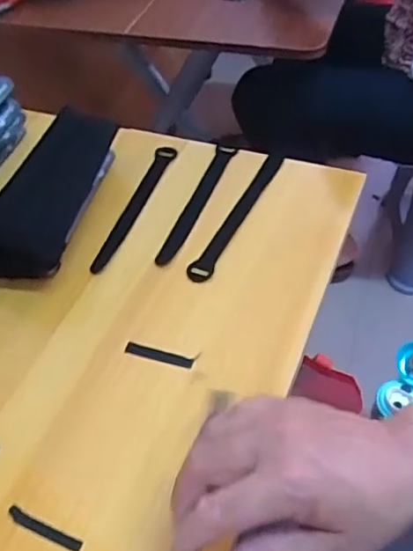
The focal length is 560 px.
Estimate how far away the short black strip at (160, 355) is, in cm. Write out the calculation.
Edges: (125, 347), (194, 363)
Physical span ≈ 6.0 cm
Apparent span = √((194 - 125)² + (363 - 347)²) = 71 px
Depth = focal length · physical span / apparent span = 560 · 6.0 / 71 = 47.3 cm
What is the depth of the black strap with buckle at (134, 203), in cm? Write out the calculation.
Edges: (169, 147), (91, 273)
Physical span ≈ 15.9 cm
Apparent span = √((169 - 91)² + (273 - 147)²) = 148 px
Depth = focal length · physical span / apparent span = 560 · 15.9 / 148 = 60.2 cm
